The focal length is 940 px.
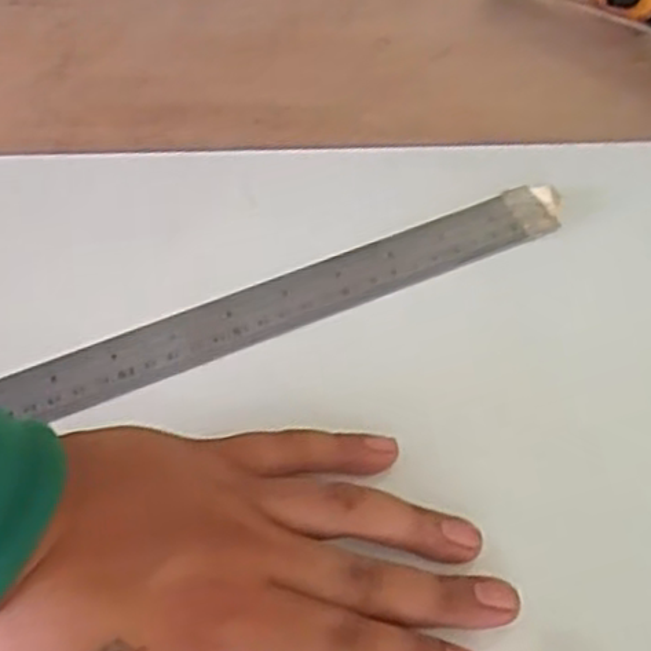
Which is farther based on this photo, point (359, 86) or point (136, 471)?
point (359, 86)

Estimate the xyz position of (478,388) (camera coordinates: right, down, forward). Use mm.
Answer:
(60, 25, 379)

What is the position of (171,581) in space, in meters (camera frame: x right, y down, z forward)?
(-0.046, 0.077, 0.280)

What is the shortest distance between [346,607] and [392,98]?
1.010ft

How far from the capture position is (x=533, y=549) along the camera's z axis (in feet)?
1.108

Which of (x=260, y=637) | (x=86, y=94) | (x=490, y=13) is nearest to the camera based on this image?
(x=260, y=637)

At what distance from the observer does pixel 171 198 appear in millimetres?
433

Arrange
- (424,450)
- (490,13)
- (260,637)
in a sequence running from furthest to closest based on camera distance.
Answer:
(490,13) → (424,450) → (260,637)

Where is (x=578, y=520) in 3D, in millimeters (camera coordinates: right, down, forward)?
(92, 72, 351)

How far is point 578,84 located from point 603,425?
231 mm

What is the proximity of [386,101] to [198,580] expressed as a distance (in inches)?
12.35

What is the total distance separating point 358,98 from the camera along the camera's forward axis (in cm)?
51.0

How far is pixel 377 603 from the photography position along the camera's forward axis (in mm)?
303

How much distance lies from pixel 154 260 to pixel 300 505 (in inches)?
5.76

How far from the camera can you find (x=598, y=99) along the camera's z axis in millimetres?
525

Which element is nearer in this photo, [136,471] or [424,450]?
[136,471]

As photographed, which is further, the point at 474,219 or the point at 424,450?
the point at 474,219

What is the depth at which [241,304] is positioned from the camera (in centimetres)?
39.7

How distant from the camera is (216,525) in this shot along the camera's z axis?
0.970ft

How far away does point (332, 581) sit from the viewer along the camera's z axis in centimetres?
30.0

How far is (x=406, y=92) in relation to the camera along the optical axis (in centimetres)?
52.2

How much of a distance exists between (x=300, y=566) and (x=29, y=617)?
0.085m

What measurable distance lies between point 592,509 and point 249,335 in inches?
5.88
